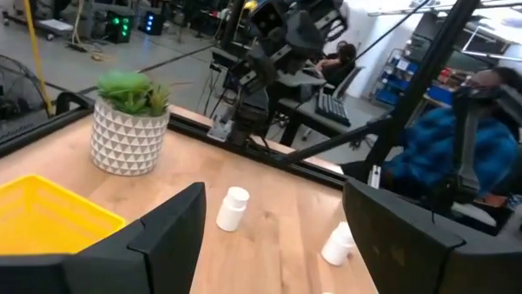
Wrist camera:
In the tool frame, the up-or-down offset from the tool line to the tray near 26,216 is 0.168 metres down.
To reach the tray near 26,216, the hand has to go left.
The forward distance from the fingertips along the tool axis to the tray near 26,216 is 0.220 metres.
